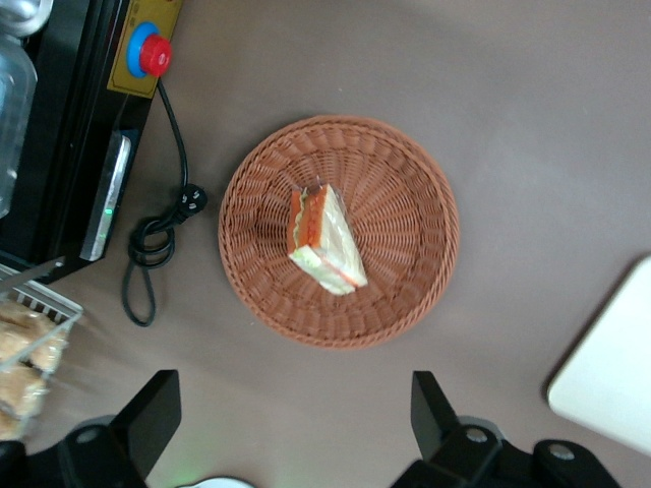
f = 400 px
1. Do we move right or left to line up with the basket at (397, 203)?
The answer is right.
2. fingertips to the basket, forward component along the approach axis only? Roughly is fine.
14 inches forward.
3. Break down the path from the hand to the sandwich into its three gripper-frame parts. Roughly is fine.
Should be 0 inches to the right, 1 inch up and 10 inches forward.
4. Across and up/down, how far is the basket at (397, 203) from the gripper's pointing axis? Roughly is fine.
The alignment correction needed for the basket at (397, 203) in the gripper frame is 4 inches to the right and 2 inches up.
